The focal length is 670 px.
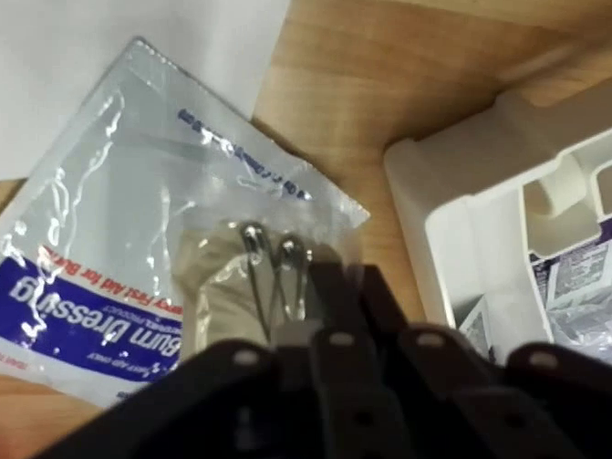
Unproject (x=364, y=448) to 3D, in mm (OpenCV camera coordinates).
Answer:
(8, 29, 91)

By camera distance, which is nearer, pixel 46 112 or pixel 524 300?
pixel 46 112

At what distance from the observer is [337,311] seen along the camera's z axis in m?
0.142

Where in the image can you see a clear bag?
[227,302]

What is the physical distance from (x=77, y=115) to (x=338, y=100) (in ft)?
0.278

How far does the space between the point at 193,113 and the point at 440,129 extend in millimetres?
93

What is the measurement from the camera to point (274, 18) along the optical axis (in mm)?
194

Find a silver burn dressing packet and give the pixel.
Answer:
[90,247]

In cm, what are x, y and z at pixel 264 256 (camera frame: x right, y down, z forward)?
(-1.1, 0.7, 17.5)

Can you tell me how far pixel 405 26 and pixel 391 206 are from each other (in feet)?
0.246

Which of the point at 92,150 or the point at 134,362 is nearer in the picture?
the point at 92,150

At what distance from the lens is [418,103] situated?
23.5 centimetres

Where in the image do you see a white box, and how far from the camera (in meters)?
(469, 147), 0.233 meters

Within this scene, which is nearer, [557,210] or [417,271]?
[557,210]

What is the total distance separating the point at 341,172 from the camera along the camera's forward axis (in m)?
0.245

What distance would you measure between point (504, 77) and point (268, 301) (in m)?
0.126

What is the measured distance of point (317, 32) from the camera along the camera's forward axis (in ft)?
0.670

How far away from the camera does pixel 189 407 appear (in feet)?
0.335

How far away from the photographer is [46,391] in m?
0.268

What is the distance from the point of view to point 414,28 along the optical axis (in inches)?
8.49
